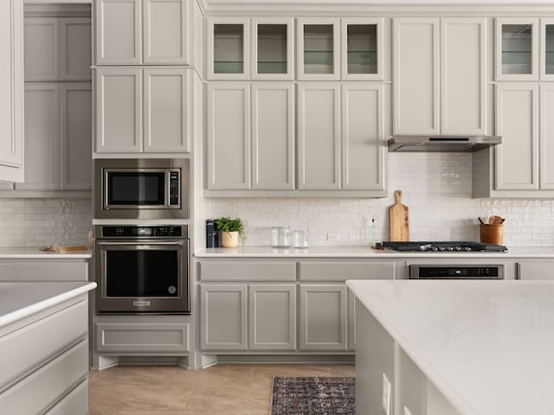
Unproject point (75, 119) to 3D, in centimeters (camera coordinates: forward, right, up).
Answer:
(405, -171, 75)

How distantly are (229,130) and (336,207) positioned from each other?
1236 mm

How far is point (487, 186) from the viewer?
4117mm

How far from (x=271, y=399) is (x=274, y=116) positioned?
7.46 ft

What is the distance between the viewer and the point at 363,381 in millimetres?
2131

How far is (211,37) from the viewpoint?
4.12m

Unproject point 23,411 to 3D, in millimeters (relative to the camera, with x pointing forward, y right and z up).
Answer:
(1837, -973, -785)

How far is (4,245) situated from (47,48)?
72.2 inches

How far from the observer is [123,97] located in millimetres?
3739

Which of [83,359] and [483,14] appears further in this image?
[483,14]

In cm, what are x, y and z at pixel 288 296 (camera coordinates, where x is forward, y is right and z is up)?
(380, 9, -71)

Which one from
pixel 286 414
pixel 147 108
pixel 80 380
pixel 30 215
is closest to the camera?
pixel 80 380

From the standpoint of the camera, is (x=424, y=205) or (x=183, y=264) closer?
(x=183, y=264)

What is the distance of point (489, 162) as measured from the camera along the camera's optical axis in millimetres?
4093

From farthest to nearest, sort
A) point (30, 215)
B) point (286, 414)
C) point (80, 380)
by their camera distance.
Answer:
point (30, 215) → point (286, 414) → point (80, 380)

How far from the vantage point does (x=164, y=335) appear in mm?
3741

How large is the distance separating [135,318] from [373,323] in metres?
2.40

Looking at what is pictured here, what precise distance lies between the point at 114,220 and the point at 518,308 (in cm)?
299

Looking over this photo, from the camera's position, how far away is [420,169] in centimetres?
446

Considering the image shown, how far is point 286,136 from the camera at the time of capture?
4.10 m

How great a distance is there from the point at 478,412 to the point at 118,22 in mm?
3796

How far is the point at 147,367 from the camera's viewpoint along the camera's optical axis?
380cm

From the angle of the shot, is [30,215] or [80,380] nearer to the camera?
[80,380]
